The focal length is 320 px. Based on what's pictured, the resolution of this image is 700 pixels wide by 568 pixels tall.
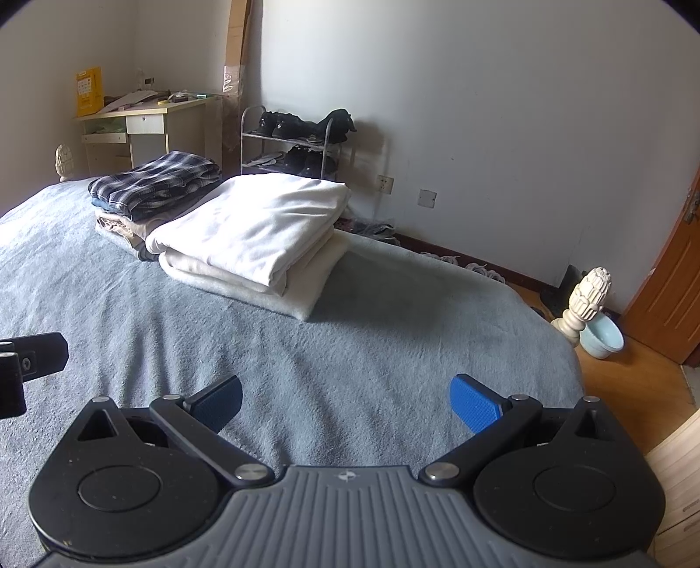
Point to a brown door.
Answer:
(669, 284)

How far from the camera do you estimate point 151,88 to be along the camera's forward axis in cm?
137.0

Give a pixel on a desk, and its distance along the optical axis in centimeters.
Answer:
(144,122), 113.2 centimeters

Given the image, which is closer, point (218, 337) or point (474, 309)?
point (218, 337)

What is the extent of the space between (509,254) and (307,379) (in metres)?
1.577

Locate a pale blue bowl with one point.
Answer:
(603, 338)

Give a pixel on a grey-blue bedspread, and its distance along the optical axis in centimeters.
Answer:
[372,332], 52.2 centimeters

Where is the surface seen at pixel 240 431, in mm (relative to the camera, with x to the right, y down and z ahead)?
(-131, 161, 363)

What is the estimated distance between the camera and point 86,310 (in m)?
0.439

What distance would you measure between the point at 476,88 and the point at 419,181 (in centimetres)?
56.9

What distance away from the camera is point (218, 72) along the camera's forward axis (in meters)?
1.318

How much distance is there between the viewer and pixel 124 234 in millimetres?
536

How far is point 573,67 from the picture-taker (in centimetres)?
94.5

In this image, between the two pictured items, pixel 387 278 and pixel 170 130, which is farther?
pixel 170 130

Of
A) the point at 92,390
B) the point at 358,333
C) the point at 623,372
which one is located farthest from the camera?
the point at 623,372

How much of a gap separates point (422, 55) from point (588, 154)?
95.2 centimetres

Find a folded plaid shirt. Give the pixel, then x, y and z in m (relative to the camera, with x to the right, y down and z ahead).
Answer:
[157, 177], at (-0.386, -0.251, 0.546)

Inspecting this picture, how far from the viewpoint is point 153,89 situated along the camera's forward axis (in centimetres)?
137.8

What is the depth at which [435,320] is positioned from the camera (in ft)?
1.849

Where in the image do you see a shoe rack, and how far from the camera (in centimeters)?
(297, 140), 135.4 centimeters

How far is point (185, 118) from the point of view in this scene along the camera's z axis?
123.8cm

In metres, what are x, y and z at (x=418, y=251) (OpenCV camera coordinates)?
(0.397, -0.274, 1.764)

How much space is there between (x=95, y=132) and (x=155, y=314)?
64.62 inches
